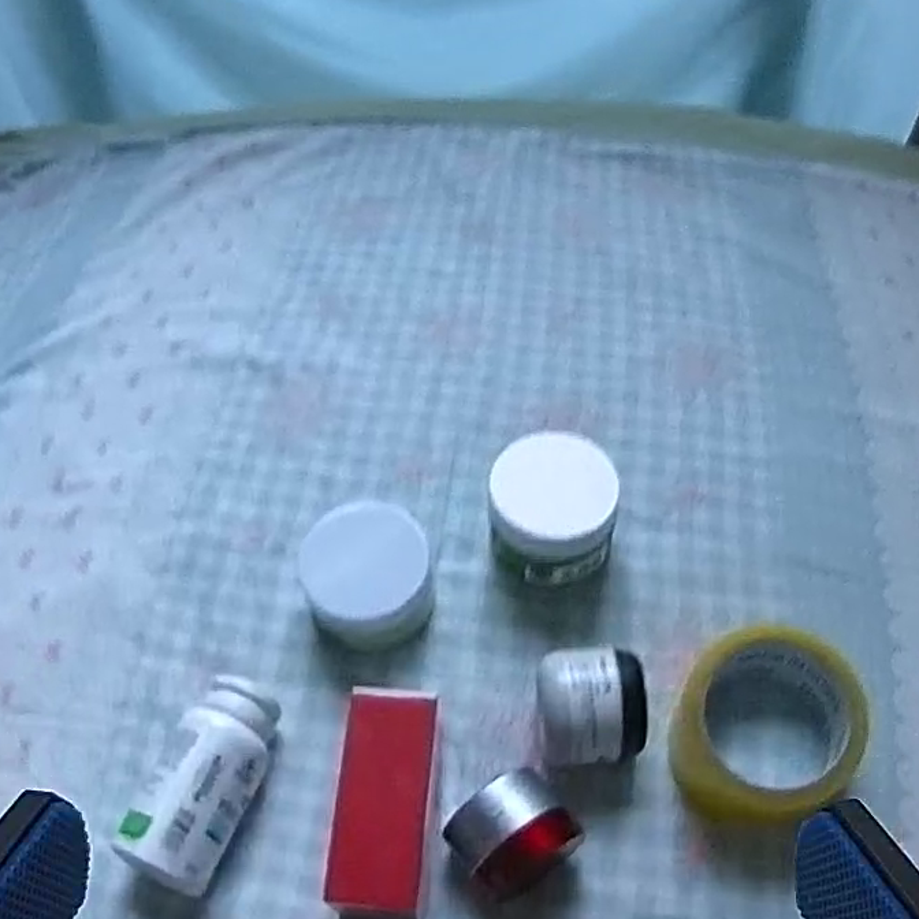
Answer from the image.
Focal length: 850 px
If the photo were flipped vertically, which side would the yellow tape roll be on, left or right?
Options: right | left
right
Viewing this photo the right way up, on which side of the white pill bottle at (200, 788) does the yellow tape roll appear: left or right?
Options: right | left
right
